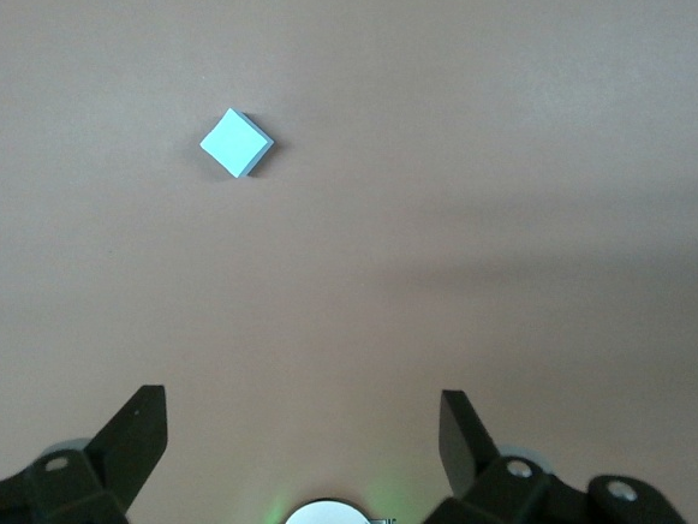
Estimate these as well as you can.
Operator: Is the blue block's width under 1.9 inches? Write 1 for yes and 0 for no.
Robot: 0
